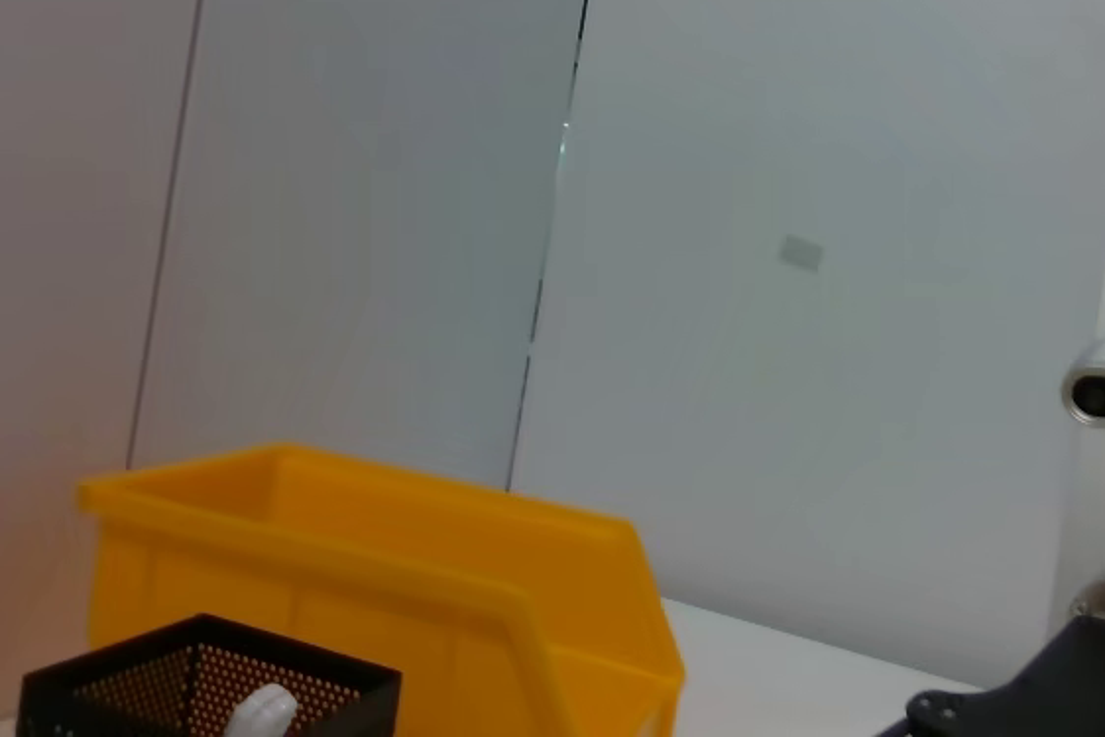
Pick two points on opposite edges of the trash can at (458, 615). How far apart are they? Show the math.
Actual size ≈ 24.5 cm
Edges: (97, 533), (680, 666)
Size in pixels = √((680 − 97)² + (666 − 533)²) = 598 px
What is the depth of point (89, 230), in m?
0.518
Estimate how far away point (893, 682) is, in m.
0.751
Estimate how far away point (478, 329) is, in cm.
85.7
